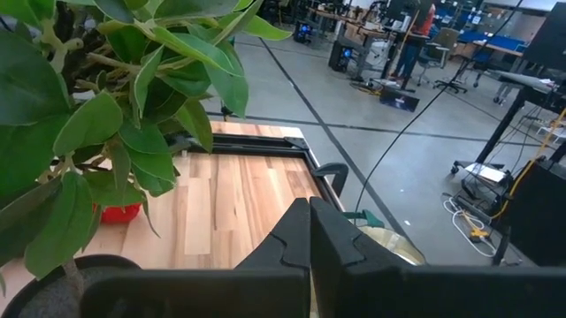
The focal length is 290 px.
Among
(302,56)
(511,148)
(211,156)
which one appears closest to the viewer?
(211,156)

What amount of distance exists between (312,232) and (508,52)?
735.9cm

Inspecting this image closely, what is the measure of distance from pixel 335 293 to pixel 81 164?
0.131 meters

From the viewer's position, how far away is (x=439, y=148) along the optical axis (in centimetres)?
324.0

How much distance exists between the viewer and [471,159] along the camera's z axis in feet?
10.409

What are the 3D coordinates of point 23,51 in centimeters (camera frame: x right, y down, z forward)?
(-7.1, -3.0, 7.8)

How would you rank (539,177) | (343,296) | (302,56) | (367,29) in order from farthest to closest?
1. (302,56)
2. (367,29)
3. (539,177)
4. (343,296)

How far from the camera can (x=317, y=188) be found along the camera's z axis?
685mm

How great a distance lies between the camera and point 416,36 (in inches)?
164.32

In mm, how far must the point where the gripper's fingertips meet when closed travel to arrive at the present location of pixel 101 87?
96

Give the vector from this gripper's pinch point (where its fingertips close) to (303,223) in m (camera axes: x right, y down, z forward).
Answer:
(-0.004, -0.001, -0.029)

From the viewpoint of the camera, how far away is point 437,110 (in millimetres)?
4488

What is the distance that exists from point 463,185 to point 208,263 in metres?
2.709

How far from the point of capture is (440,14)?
5236 millimetres

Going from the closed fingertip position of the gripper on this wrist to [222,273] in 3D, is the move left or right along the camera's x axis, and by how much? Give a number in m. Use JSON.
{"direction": "left", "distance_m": 0.018}

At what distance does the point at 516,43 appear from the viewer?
5.431 m

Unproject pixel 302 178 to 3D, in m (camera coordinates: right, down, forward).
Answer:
(0.053, 0.045, 0.708)

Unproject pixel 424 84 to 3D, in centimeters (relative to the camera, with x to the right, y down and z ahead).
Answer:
(272.7, -145.0, 540.2)

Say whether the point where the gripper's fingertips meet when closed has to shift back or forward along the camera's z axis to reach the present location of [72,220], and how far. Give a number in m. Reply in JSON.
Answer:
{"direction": "forward", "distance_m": 0.019}

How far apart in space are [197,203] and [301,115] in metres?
2.786

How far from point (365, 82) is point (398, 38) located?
80.8cm

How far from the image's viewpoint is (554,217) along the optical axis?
1.798 meters

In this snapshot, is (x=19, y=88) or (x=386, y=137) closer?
(x=19, y=88)

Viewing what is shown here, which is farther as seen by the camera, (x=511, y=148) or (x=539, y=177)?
(x=511, y=148)

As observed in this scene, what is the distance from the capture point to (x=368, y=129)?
10.804ft

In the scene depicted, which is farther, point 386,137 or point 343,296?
point 386,137

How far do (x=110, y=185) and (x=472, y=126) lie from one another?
4972 mm
